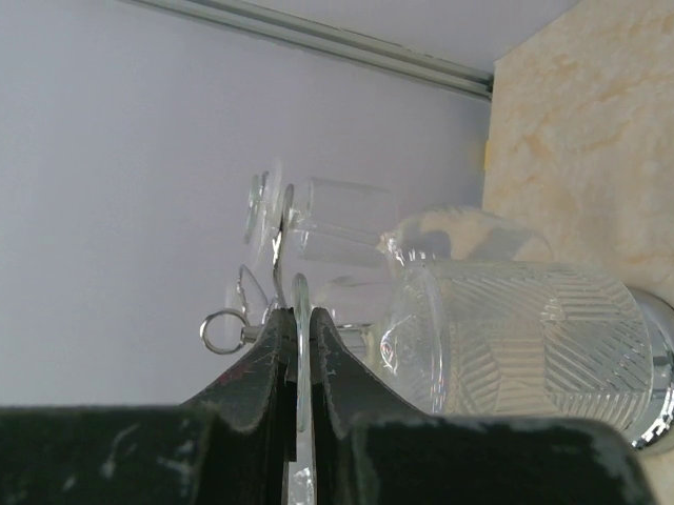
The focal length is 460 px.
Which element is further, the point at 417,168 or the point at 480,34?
the point at 417,168

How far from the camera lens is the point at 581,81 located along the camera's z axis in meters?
0.52

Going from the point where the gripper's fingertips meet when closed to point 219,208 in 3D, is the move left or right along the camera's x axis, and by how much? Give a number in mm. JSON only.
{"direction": "left", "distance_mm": 148}

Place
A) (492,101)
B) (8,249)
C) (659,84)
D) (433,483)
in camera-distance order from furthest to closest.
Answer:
(492,101), (8,249), (659,84), (433,483)

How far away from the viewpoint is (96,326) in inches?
21.71

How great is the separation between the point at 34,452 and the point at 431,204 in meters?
0.71

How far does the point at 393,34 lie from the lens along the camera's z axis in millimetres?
647

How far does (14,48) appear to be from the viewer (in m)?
0.54

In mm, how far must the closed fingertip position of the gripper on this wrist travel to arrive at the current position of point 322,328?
30

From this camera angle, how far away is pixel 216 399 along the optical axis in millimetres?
76

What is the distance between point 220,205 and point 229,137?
0.314ft

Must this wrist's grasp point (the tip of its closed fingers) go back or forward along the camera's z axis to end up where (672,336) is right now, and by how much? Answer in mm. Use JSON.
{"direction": "forward", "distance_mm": 221}

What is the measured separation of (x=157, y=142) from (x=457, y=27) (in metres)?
0.43

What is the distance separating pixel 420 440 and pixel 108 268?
0.60m

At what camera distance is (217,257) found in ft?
1.98

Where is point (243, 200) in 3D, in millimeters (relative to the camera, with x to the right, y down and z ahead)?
(-129, -72, 622)

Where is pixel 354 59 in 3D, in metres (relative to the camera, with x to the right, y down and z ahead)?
(0.025, -0.284, 0.672)

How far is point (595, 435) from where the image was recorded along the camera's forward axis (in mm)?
34

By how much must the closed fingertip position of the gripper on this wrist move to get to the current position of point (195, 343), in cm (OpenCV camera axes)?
(-17.5, 9.8, 44.0)

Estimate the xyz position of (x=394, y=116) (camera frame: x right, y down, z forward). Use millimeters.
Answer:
(87, -208, 701)

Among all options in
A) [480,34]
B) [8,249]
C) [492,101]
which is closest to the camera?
[8,249]

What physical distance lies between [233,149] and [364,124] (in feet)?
0.66

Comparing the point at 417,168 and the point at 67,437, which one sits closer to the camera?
the point at 67,437

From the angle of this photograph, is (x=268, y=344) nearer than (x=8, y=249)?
Yes

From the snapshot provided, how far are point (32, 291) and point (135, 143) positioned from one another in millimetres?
223

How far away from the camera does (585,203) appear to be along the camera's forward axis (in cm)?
48.8

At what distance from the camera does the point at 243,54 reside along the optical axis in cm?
63.1
